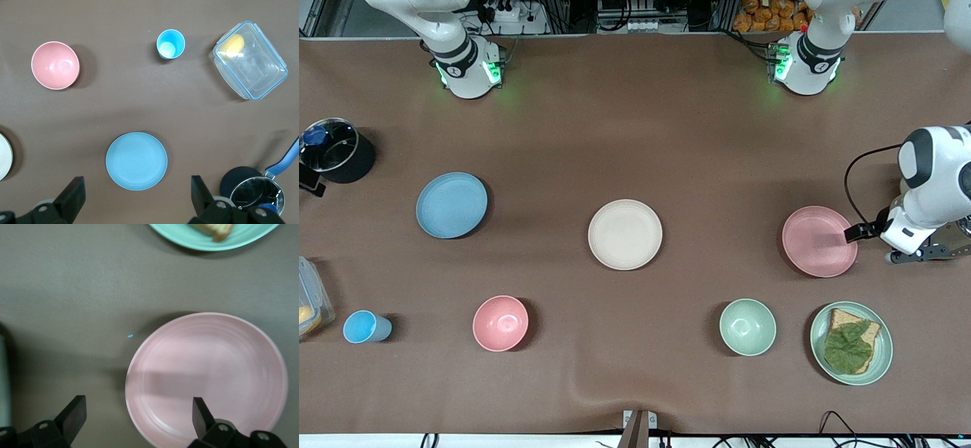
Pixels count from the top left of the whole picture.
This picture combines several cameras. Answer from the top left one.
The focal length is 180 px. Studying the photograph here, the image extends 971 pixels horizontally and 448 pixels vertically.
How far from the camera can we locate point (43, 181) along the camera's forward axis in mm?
608

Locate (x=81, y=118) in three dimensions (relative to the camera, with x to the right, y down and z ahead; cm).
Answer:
(-22.2, 1.8, 58.3)

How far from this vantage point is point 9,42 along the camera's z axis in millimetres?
548

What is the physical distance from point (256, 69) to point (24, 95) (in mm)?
720

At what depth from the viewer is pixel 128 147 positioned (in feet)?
1.96

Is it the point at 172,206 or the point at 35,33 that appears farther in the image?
the point at 172,206

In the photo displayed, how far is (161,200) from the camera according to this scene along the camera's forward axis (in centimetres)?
62.7

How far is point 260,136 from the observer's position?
603mm

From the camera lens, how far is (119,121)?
23.13 inches

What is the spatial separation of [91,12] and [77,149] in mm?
436

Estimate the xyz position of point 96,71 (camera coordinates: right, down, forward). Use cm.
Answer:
(-16.9, -12.9, 56.5)

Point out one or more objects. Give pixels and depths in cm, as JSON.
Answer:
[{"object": "blue plate", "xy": [137, 161], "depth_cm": 60.3}]

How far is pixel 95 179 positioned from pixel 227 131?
18.62 inches

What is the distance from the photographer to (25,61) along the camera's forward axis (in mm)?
556

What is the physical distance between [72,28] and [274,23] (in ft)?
2.04

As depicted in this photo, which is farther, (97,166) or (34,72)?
(97,166)

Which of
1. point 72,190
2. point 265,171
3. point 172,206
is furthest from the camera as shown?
point 172,206

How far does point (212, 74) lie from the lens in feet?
1.88
